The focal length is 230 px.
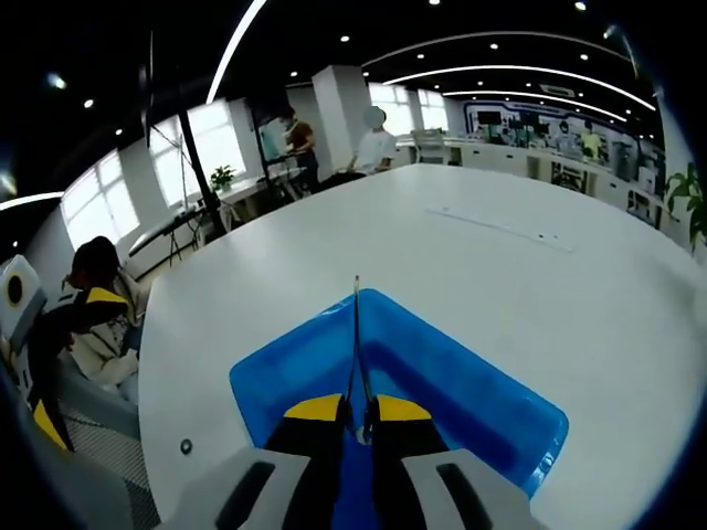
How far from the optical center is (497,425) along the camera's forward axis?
0.10 metres

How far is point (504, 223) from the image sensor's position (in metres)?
0.35

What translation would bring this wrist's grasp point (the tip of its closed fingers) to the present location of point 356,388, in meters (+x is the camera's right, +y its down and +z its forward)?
(-0.004, 0.015, 0.035)

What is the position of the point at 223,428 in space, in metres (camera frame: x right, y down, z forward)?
(-0.109, 0.119, 0.142)

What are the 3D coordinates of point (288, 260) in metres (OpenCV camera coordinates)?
(-0.107, -0.038, 0.361)

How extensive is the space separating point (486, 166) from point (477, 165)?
0.351 ft

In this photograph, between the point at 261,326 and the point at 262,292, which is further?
the point at 262,292

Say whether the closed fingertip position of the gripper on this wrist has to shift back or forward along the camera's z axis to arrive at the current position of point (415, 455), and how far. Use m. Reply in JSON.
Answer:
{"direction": "back", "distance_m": 0.071}

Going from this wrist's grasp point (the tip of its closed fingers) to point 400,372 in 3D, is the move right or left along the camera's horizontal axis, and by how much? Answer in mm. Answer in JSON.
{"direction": "right", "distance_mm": 29}

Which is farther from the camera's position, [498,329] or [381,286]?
[381,286]

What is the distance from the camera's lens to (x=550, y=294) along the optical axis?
7.65 inches

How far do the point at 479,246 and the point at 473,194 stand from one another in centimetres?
28.2

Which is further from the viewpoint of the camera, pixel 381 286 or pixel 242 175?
pixel 242 175

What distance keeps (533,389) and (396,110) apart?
6245 mm

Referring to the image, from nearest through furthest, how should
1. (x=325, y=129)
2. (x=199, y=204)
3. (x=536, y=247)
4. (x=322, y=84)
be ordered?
(x=536, y=247) < (x=199, y=204) < (x=322, y=84) < (x=325, y=129)

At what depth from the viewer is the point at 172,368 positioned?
0.20 meters

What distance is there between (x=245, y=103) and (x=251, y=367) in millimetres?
2179

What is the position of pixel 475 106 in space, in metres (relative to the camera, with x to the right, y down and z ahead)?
(3.418, -5.081, 4.567)

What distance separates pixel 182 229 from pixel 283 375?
4323 millimetres

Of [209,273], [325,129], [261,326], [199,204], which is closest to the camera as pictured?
[261,326]

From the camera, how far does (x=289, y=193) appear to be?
2127 millimetres

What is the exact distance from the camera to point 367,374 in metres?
0.17

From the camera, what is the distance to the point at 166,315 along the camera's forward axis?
0.30 m

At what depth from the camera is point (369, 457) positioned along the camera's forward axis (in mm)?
116

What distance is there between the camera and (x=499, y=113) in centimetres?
313.8

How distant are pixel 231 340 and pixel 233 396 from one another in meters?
0.08

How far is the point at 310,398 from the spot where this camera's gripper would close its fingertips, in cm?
5.6
